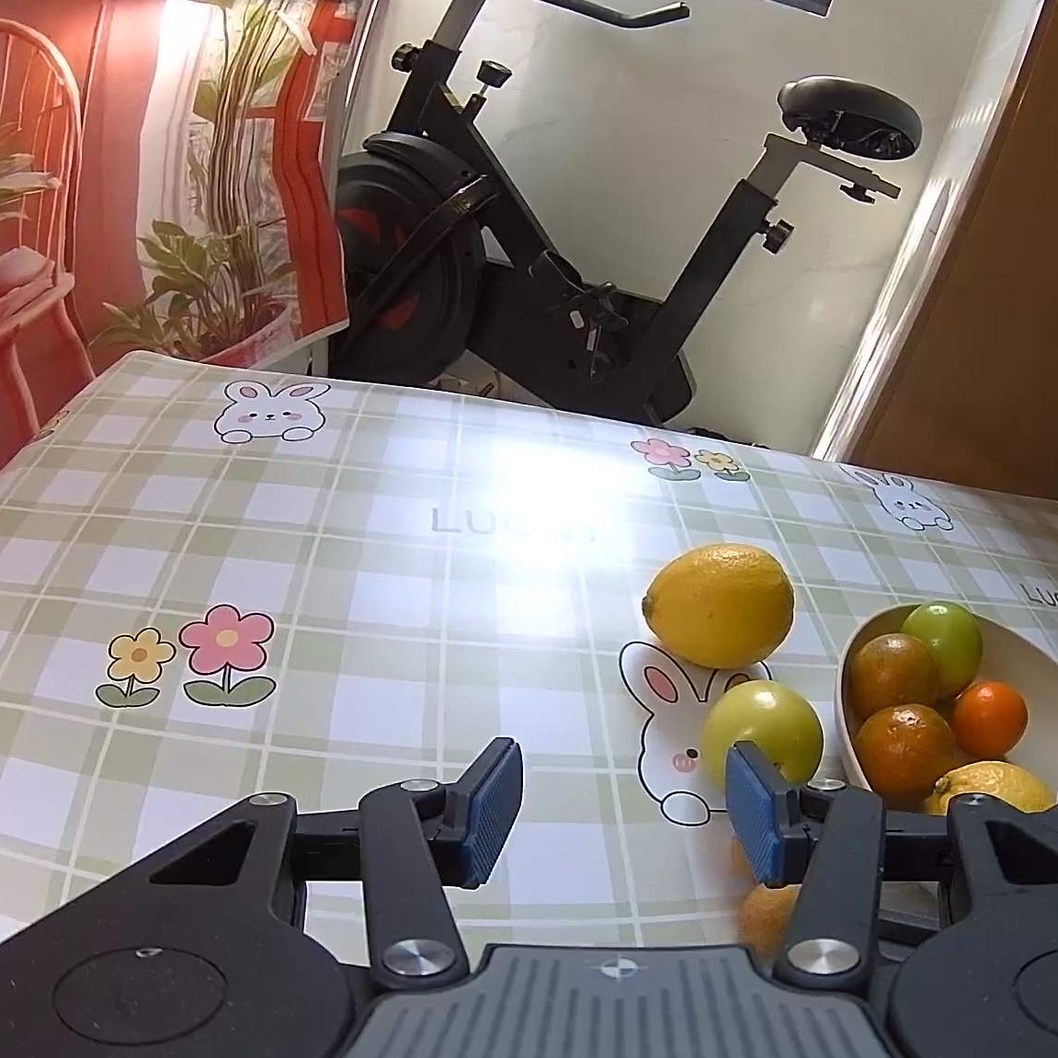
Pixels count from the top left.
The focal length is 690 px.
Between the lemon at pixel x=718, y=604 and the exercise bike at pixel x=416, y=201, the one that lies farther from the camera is the exercise bike.
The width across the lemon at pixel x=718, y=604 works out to 6.4 cm.
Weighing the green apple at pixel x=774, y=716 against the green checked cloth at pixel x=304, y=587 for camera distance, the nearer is the green apple.
